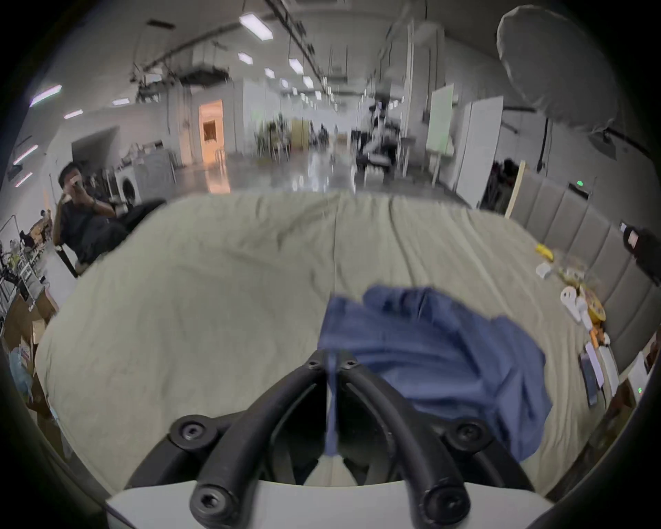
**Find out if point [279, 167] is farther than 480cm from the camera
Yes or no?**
No

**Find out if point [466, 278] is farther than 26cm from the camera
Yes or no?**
Yes

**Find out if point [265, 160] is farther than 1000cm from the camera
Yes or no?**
No

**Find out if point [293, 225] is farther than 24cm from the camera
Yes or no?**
Yes

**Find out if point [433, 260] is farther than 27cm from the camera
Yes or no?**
Yes

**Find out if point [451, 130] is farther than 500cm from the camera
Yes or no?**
No

